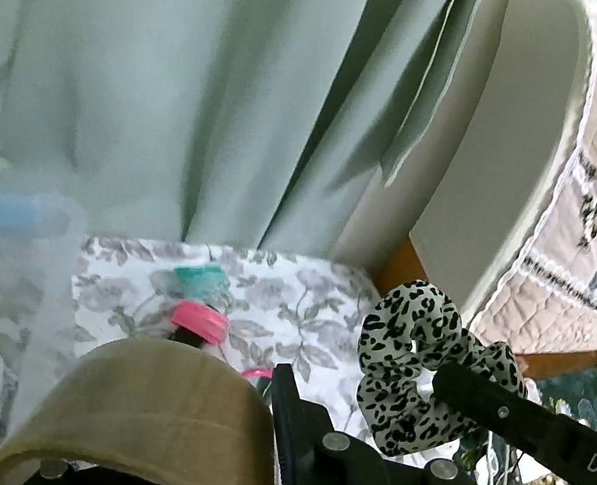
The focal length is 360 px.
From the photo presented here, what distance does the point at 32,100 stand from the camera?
0.29 metres

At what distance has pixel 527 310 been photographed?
41.2cm

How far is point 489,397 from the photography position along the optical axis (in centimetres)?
12.6

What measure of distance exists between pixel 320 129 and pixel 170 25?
211 millimetres

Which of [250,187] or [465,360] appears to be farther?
[250,187]

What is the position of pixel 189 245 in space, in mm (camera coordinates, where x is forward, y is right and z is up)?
(485, -152, -2)

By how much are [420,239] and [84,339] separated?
46.8 centimetres

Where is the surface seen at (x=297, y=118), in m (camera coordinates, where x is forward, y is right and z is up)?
(0.376, 0.002, 0.137)

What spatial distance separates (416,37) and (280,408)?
385 mm

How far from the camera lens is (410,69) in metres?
0.37

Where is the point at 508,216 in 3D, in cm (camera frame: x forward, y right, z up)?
(36.9, 24.9, 3.7)

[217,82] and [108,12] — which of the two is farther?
[217,82]

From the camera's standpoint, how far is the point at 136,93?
12.78 inches

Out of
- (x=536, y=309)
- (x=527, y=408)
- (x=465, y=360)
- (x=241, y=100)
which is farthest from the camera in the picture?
(x=536, y=309)

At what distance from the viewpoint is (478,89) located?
1.332ft

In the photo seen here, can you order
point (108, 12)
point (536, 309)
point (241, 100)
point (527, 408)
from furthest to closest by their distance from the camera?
point (536, 309), point (241, 100), point (108, 12), point (527, 408)

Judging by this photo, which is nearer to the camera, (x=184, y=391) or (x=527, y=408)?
(x=184, y=391)

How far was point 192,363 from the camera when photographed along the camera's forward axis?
0.309ft

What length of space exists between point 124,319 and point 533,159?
1.672 ft

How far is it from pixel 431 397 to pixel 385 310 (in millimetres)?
50

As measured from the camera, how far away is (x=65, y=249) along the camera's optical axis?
219 millimetres

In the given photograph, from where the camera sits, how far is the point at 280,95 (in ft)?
1.15

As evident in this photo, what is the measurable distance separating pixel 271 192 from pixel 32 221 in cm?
28.5
